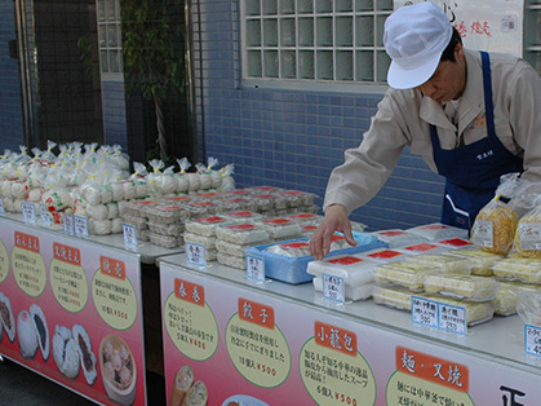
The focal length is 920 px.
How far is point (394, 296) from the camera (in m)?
3.211
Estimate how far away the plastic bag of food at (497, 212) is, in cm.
333.4
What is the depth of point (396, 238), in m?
3.836
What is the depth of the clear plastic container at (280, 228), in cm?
406.6
